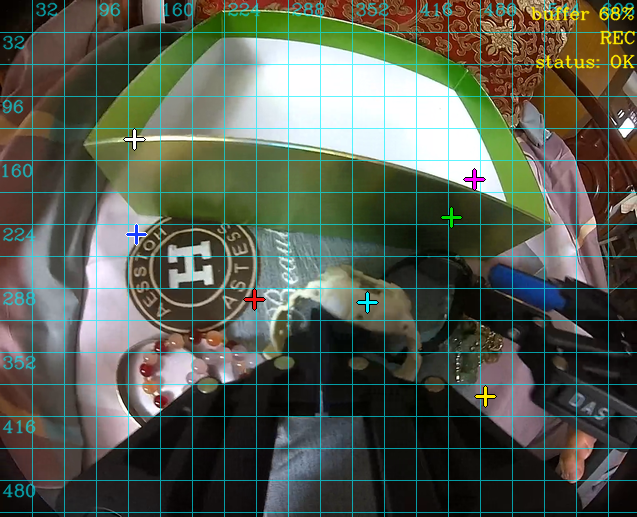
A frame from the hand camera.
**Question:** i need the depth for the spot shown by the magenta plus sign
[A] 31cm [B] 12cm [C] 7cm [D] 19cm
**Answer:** [D] 19cm

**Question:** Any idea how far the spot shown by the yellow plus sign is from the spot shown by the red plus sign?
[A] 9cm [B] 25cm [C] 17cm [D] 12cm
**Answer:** [C] 17cm

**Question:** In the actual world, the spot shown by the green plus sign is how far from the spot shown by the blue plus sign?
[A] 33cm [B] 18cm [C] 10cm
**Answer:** [B] 18cm

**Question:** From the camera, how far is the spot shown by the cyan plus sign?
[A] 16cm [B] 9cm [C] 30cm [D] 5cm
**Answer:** [B] 9cm

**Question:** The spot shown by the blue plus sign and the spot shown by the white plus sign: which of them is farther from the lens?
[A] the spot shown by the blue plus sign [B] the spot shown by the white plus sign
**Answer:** [A] the spot shown by the blue plus sign

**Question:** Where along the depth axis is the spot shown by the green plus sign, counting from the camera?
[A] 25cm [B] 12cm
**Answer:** [B] 12cm

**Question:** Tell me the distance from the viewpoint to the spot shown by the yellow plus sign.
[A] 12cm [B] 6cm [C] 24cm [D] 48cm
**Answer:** [A] 12cm

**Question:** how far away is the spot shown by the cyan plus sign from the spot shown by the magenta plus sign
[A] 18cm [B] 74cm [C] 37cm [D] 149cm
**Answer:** [A] 18cm

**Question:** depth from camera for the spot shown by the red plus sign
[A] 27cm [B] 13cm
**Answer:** [B] 13cm

